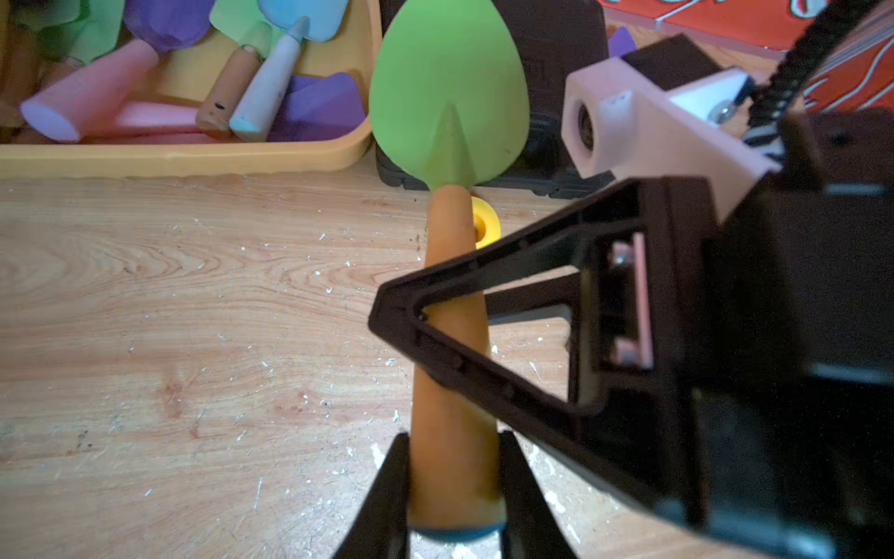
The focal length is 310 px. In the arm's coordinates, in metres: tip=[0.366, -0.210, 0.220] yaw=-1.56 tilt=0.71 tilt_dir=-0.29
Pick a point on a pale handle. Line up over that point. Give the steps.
Pale handle: at (259, 105)
Spot straight below the gripper: (452, 447)
Offset right in the image ~ -0.120 m
Offset up in the image ~ 0.202 m
Image right, in the arm's axes = (cos(yaw), sin(yaw)) = (cos(-1.56), sin(-1.56)) = (0.011, -1.000)
Image up, in the arm's axes = (-sin(yaw), cos(yaw)) = (1.000, 0.011)
Move = offset right * image right + offset up * image up = -0.120 * (0.011, -1.000) + 0.202 * (1.000, 0.011) = (0.201, 0.122) m
Target = tip + move = (0.366, -0.210) + (0.201, 0.122) = (0.567, -0.088) m
Length of the move = sqrt(0.201**2 + 0.122**2) = 0.235 m
Lined up before moving (within 0.02 m)? 0.235 >= 0.02, so no
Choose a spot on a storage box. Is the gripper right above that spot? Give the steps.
Storage box: at (181, 80)
Spot straight below the gripper: (452, 447)
Offset right in the image ~ -0.195 m
Offset up in the image ~ 0.239 m
Image right, in the arm's axes = (cos(yaw), sin(yaw)) = (cos(-1.56), sin(-1.56)) = (0.011, -1.000)
Image up, in the arm's axes = (-sin(yaw), cos(yaw)) = (1.000, 0.011)
Move = offset right * image right + offset up * image up = -0.195 * (0.011, -1.000) + 0.239 * (1.000, 0.011) = (0.237, 0.198) m
Target = tip + move = (0.366, -0.210) + (0.237, 0.198) = (0.603, -0.012) m
Length of the move = sqrt(0.237**2 + 0.198**2) = 0.309 m
Lined up (within 0.02 m)? 0.309 >= 0.02, so no
